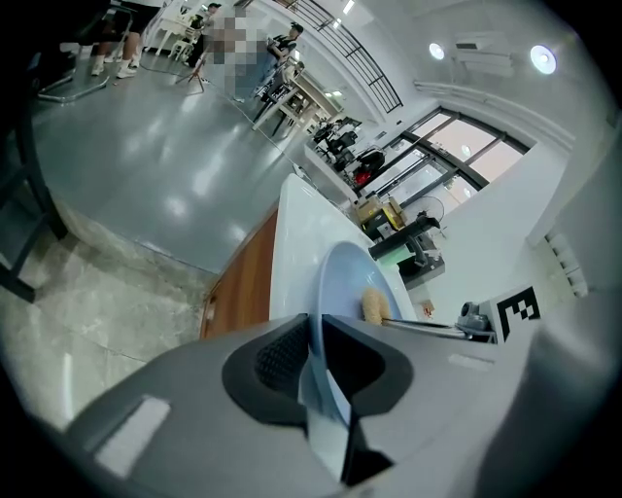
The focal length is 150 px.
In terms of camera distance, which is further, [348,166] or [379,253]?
[348,166]

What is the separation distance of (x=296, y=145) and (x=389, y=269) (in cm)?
253.8

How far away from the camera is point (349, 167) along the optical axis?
3.948m

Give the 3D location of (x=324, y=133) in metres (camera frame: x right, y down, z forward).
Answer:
(0.300, -3.180, 3.577)

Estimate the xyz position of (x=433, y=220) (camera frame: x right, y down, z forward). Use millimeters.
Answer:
(270, -57, 273)

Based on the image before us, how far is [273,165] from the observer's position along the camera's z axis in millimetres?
1360

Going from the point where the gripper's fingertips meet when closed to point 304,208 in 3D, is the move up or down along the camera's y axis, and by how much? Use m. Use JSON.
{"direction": "up", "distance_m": 0.115}

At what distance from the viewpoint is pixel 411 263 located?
165.5cm

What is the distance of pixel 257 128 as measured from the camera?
147.7cm

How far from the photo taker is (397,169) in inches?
130.32

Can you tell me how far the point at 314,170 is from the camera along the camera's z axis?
2189 mm

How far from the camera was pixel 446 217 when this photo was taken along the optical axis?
203.8cm

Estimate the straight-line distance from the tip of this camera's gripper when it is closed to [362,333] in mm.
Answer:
39

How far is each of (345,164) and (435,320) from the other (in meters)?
4.179

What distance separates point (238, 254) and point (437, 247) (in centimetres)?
280.4

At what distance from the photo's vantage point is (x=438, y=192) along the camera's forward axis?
2.422 metres

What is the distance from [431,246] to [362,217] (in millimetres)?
1357

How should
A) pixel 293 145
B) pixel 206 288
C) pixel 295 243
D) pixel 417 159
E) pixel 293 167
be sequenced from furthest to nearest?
pixel 417 159 → pixel 293 145 → pixel 293 167 → pixel 206 288 → pixel 295 243

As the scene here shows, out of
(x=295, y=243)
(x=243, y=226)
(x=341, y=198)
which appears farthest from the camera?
(x=341, y=198)

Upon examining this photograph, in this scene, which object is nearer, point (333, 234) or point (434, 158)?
point (333, 234)

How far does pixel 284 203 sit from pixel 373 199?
2.857 meters

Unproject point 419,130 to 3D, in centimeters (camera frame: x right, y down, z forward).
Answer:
(306.5, -333.1, 304.3)

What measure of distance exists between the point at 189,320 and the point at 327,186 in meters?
2.320

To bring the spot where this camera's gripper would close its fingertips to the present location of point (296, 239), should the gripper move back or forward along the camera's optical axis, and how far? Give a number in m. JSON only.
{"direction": "forward", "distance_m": 0.080}

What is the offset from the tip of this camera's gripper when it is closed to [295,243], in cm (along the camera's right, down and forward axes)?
(-3.0, -5.6, 7.4)

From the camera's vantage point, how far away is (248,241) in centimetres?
34.0

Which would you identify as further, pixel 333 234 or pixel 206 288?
pixel 206 288
